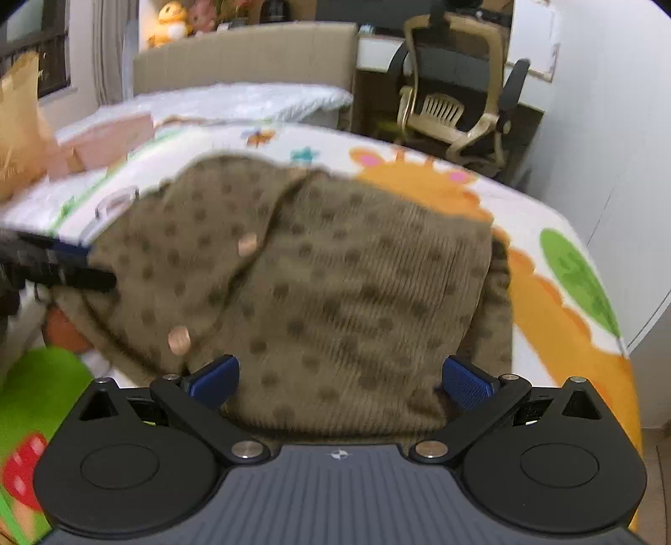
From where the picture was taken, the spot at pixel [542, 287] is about 0.241 metres away.
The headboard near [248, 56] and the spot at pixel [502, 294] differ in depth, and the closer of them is the spot at pixel [502, 294].
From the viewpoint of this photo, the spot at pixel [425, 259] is 0.197 metres away.
